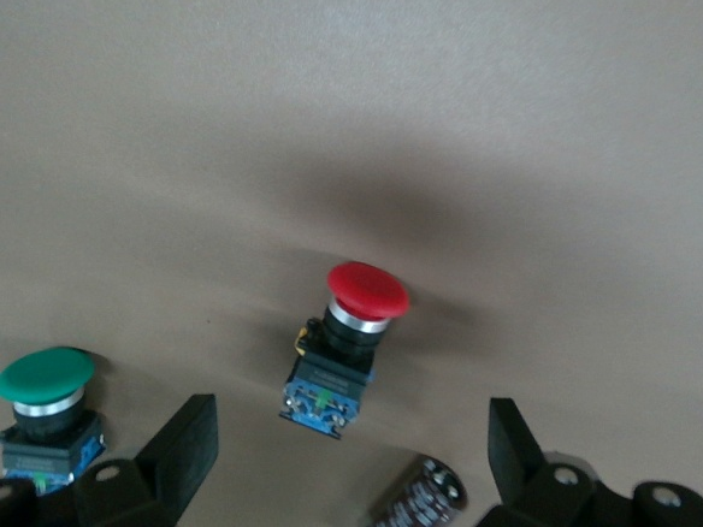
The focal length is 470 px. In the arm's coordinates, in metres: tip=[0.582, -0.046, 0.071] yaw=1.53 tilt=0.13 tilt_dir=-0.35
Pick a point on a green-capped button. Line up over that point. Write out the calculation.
Green-capped button: at (43, 377)
Spot straight below the gripper: (367, 346)
Offset right in the picture ~ -0.160 m
Offset up in the picture ~ -0.022 m
Picture right, in the arm's axes = (cos(yaw), sin(yaw)) = (cos(1.53), sin(1.53)) = (0.041, 0.999)
Picture up, in the arm's axes = (-sin(yaw), cos(yaw)) = (-0.999, 0.041)
Move = offset right * picture right + offset up * picture up = -0.160 * (0.041, 0.999) + (-0.022) * (-0.999, 0.041) = (0.015, -0.161) m
Target = tip + move = (0.582, -0.046) + (0.015, -0.161) = (0.597, -0.207) m
Length of the move = sqrt(0.015**2 + (-0.161)**2) = 0.162 m
Lined up before the move (within 0.02 m)? 0.162 >= 0.02, so no
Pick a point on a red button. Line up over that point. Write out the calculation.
Red button: at (370, 292)
Spot straight below the gripper: (367, 346)
Offset right in the picture ~ 0.002 m
Offset up in the picture ~ 0.025 m
Picture right, in the arm's axes = (cos(yaw), sin(yaw)) = (cos(1.53), sin(1.53)) = (0.041, 0.999)
Picture up, in the arm's axes = (-sin(yaw), cos(yaw)) = (-0.999, 0.041)
Move = offset right * picture right + offset up * picture up = 0.002 * (0.041, 0.999) + 0.025 * (-0.999, 0.041) = (-0.025, 0.003) m
Target = tip + move = (0.582, -0.046) + (-0.025, 0.003) = (0.557, -0.043) m
Length of the move = sqrt((-0.025)**2 + 0.003**2) = 0.025 m
Lined up before the move (within 0.02 m)? 0.025 >= 0.02, so no
